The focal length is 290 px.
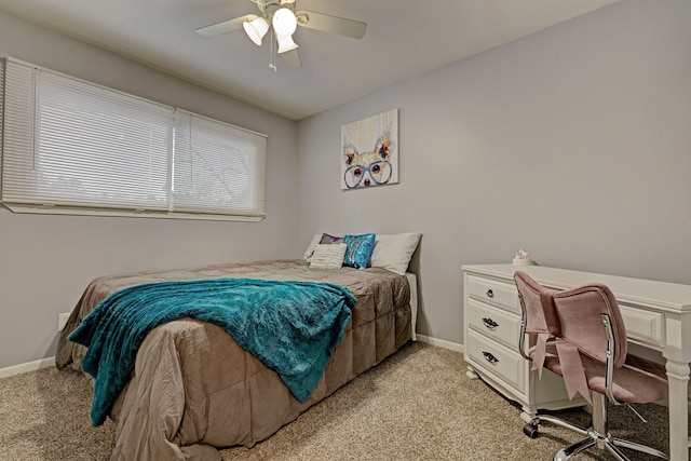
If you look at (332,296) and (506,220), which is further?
(506,220)

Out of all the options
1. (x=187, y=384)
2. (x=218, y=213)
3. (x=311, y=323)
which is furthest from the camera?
(x=218, y=213)

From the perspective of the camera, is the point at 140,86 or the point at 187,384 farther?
the point at 140,86

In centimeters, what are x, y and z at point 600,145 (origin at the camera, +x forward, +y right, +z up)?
(190, 168, 56)

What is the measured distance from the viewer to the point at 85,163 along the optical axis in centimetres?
231

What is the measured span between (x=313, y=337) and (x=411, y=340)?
1.41m

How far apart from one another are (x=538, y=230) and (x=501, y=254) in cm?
32

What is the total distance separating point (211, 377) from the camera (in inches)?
48.0

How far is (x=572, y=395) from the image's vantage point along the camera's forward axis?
115cm

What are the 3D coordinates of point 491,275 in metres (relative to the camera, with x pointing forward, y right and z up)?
(1.84, 0.93, -0.29)

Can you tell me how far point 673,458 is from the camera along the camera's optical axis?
1022mm

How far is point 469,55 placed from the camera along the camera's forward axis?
2.50 m

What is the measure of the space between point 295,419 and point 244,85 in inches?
118

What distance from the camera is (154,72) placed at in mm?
2705

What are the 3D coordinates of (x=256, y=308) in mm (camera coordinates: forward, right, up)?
(1417, -436, -381)

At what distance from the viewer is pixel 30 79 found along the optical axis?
6.84 ft

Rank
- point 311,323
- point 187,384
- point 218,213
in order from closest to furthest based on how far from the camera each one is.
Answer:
1. point 187,384
2. point 311,323
3. point 218,213

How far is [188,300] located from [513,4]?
2.66 metres

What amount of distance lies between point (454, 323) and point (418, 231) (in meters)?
0.89

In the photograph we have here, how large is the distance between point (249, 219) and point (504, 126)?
278cm

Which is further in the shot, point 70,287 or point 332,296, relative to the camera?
point 70,287

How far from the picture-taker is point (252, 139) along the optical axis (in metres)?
3.49

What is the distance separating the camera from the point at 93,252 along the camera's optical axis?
7.73ft
